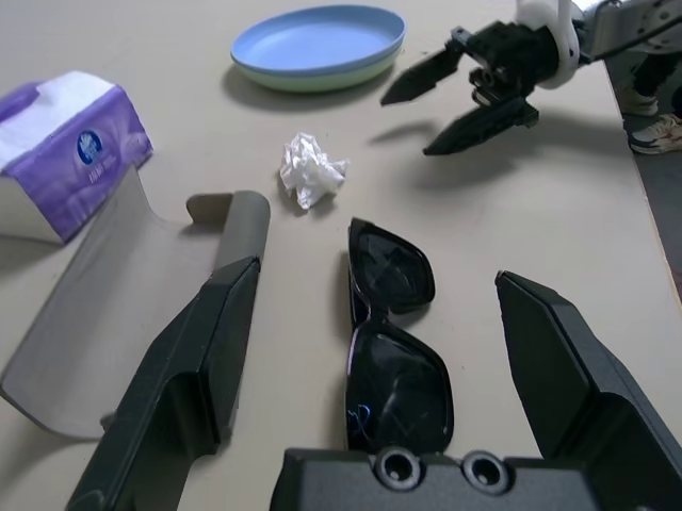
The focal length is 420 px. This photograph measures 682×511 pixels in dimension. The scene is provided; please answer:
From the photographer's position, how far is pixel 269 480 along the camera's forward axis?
18.7cm

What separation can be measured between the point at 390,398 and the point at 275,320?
0.085 metres

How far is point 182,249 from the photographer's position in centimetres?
28.8

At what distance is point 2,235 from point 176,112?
0.194m

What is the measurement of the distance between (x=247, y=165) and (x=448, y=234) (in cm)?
17.7

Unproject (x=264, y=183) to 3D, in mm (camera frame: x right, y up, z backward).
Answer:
(-60, 59, -336)

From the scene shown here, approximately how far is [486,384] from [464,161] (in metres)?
0.198

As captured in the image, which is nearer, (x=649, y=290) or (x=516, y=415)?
(x=516, y=415)

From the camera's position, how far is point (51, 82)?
31.3 cm

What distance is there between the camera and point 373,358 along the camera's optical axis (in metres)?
0.203

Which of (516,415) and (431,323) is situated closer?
(516,415)

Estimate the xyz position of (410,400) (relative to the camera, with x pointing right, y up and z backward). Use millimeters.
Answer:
(33, -67, -196)

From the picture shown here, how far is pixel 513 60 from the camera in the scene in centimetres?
31.1

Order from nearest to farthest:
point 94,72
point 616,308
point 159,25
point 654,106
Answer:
point 616,308
point 94,72
point 159,25
point 654,106

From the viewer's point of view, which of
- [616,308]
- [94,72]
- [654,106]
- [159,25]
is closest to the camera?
[616,308]

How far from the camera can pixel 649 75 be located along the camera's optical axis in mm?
1451

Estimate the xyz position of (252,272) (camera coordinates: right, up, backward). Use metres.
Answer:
(-0.025, -0.004, -0.118)

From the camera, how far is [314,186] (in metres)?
0.309

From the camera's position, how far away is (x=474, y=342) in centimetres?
22.9

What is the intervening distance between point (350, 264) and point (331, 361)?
56mm

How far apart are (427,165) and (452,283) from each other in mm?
125

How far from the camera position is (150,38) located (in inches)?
22.22
